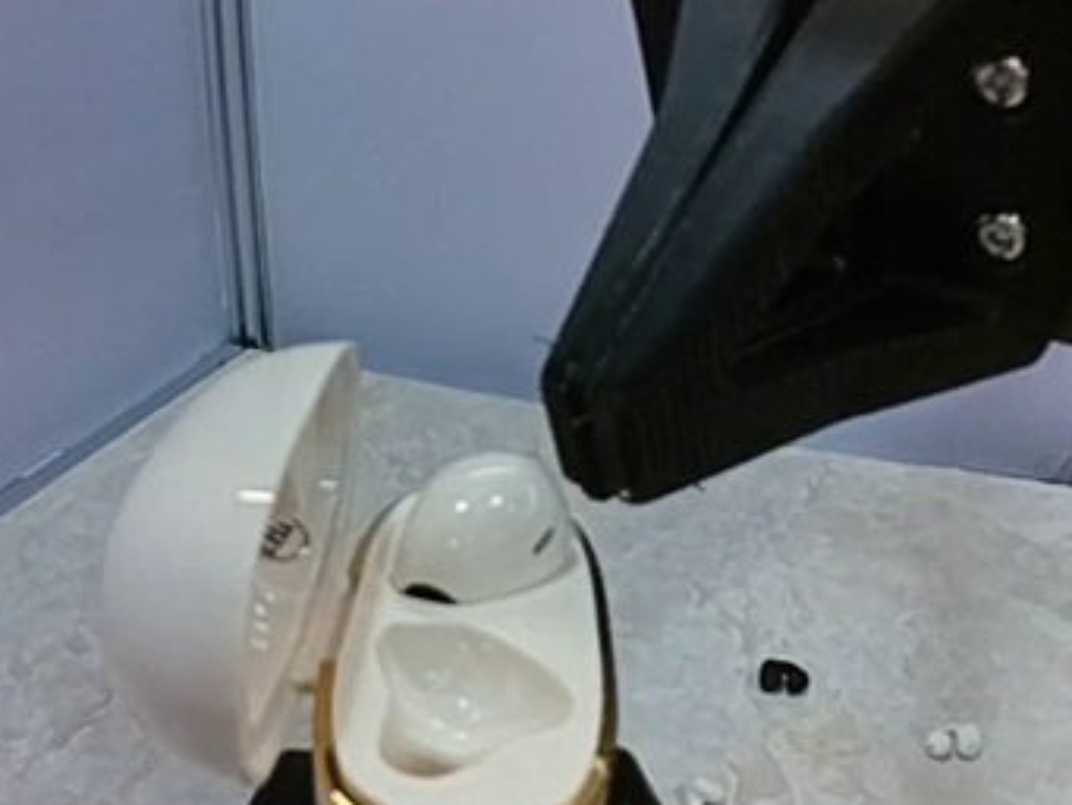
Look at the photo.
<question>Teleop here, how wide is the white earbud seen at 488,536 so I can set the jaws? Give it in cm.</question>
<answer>1.6 centimetres</answer>
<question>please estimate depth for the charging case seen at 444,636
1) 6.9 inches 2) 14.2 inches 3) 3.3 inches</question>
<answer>3</answer>
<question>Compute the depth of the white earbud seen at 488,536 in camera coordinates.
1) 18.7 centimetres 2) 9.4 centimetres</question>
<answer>2</answer>
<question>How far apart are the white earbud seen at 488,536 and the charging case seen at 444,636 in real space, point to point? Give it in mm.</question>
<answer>12 millimetres</answer>
